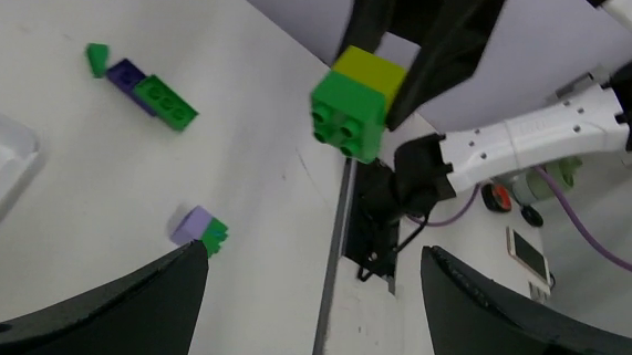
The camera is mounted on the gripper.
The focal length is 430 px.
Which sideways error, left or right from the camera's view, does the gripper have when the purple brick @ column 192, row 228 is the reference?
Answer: right
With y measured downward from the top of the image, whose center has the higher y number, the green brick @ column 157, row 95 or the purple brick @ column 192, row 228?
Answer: the purple brick
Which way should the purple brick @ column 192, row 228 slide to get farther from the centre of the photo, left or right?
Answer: left
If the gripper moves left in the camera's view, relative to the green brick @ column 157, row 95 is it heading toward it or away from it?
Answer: toward it
